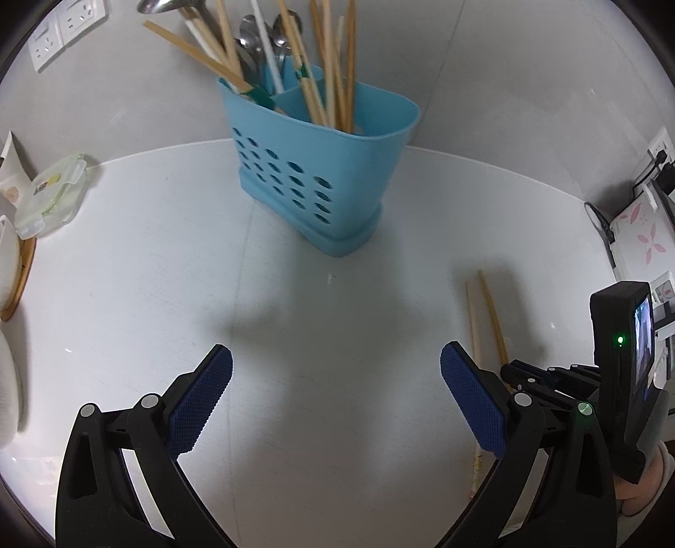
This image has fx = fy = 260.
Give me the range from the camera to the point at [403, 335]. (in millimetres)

It's about 220 mm away.

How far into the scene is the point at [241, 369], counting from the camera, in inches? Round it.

Roughly 8 in.

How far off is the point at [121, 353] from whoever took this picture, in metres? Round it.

The camera is 0.18 m from the point at [121, 353].

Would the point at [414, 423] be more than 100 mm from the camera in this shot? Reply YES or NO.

YES

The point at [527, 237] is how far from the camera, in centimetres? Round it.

29 cm.

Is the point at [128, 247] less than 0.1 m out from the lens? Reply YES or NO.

NO

